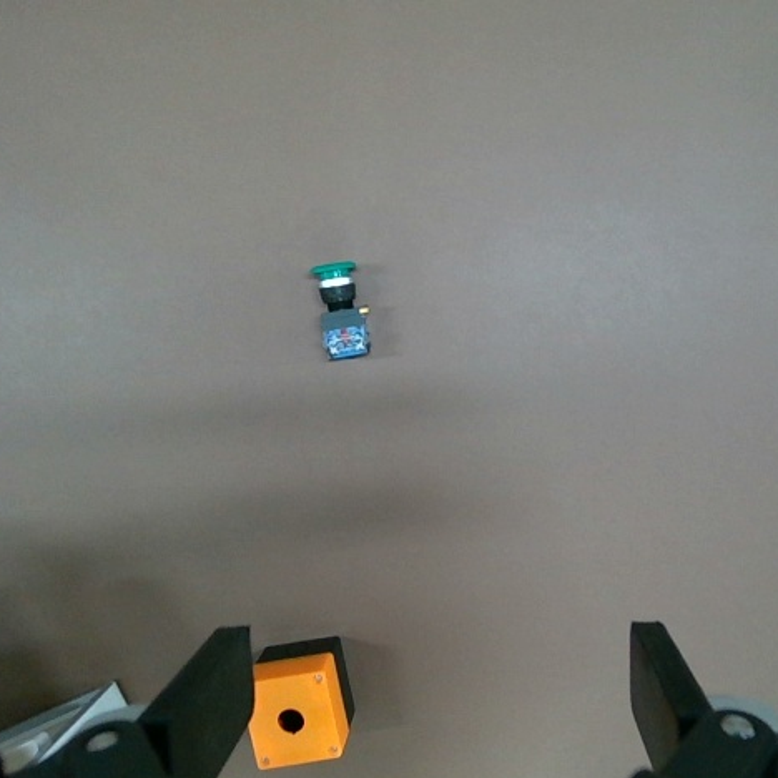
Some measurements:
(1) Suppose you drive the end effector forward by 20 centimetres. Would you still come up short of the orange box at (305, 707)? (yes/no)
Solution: yes
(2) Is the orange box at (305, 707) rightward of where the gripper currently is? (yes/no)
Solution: no
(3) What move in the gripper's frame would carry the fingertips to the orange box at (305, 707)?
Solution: 13.5 centimetres to the left, 23.5 centimetres down, 34.4 centimetres forward
